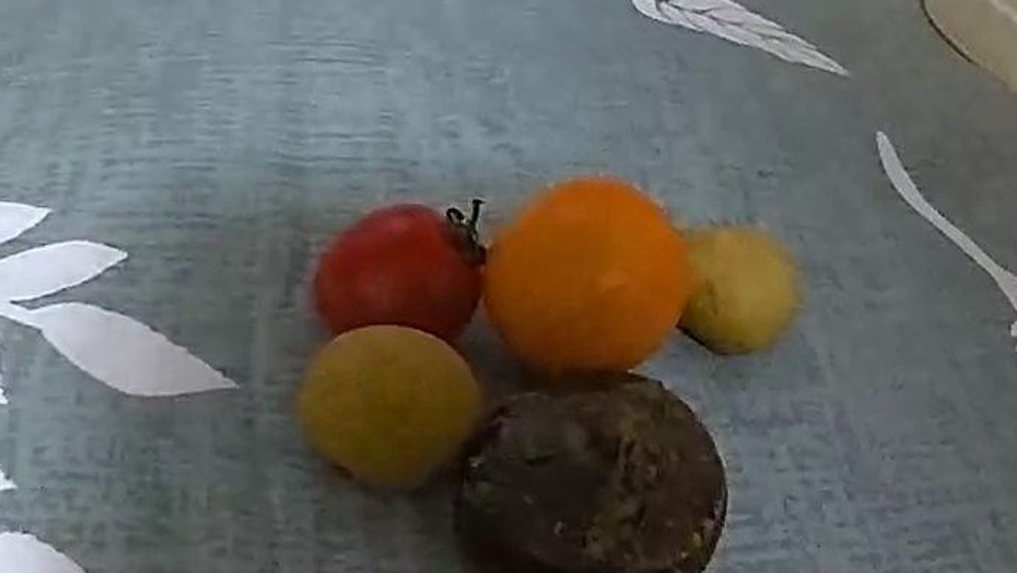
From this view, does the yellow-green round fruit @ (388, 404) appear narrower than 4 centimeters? yes
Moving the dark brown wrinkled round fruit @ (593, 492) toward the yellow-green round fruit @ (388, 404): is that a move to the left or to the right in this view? left
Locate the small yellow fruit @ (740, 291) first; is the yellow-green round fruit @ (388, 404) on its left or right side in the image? left
